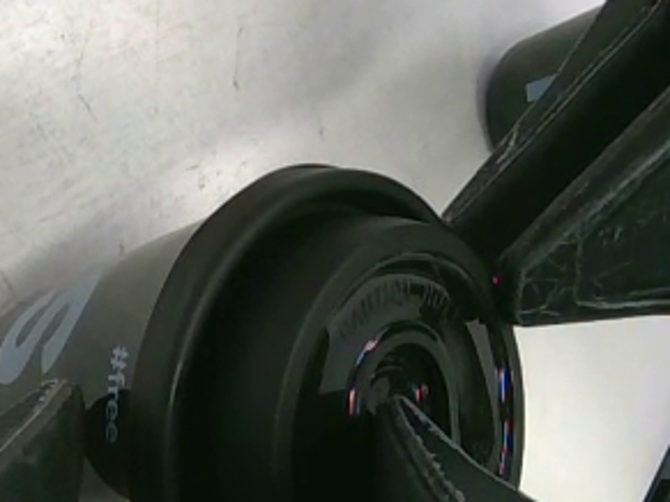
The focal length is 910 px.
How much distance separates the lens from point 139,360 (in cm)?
13.0

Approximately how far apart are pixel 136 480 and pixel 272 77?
18.4 centimetres

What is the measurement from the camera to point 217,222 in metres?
0.138

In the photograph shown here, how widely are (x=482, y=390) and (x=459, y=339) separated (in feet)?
0.040

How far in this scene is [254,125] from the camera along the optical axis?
28.0cm

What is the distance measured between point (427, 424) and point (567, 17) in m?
0.358

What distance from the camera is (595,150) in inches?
7.22

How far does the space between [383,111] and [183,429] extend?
219 mm

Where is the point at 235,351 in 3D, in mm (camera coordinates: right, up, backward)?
(-14, -15, -131)

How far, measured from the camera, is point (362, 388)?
5.47 inches

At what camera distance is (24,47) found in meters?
0.220

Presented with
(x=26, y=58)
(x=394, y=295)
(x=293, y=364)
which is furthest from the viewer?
(x=26, y=58)

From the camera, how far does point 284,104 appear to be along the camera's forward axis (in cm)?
29.1

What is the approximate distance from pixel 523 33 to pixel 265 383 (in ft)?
1.056

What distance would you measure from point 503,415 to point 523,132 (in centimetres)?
5.6

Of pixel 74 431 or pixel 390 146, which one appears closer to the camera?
pixel 74 431

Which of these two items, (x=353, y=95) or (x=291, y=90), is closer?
(x=291, y=90)

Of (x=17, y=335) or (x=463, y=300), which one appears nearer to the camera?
(x=463, y=300)

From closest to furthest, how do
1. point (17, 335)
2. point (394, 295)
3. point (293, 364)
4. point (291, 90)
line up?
1. point (293, 364)
2. point (394, 295)
3. point (17, 335)
4. point (291, 90)

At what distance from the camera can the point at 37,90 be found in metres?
0.222

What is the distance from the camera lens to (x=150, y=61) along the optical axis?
0.823 feet

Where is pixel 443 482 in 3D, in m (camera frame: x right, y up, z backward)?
(0.012, -0.026, -0.102)

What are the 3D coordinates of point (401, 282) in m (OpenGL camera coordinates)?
(0.011, -0.005, -0.148)
